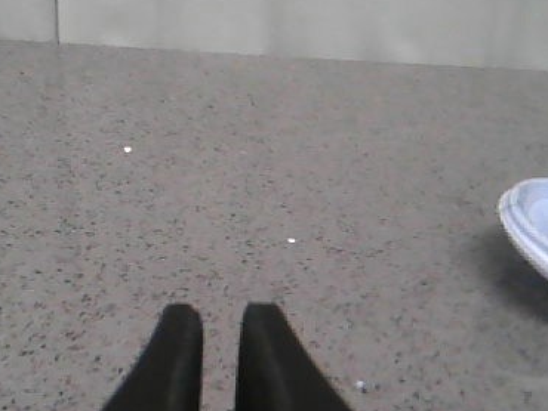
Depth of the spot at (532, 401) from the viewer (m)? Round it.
That's 0.29 metres.
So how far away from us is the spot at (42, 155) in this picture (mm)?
Somewhere near 431 millimetres.
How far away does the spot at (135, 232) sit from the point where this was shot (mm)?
Depth: 369 millimetres.
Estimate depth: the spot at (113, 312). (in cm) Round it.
Estimated at 31 centimetres.
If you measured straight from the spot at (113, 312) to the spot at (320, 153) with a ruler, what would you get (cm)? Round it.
It's about 20 centimetres.
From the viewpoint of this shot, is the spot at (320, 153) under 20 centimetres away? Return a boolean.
false
